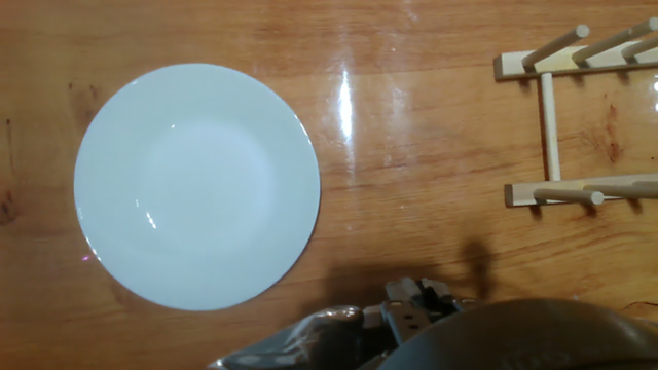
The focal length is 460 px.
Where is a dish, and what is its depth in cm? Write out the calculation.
Position in the image: (197, 179)
Edge pixels: (74, 187), (319, 187)
Size in the image = 319 - 74 = 245 px
Physical size: about 20.4 cm
Distance from the camera = focal length * physical size / size in the image = 460 * 20.4 / 245 = 38.3 cm
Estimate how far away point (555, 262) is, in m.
0.42
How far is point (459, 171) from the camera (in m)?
0.42
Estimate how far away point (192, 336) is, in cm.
42.7
